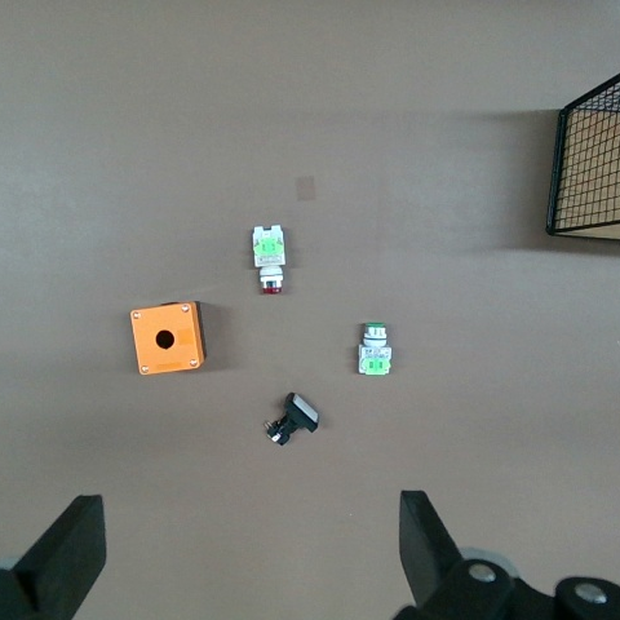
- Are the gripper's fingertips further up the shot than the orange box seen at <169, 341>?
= no
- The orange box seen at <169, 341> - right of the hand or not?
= no
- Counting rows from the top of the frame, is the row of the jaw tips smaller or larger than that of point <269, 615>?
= smaller
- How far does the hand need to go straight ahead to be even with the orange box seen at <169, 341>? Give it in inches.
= 16.8
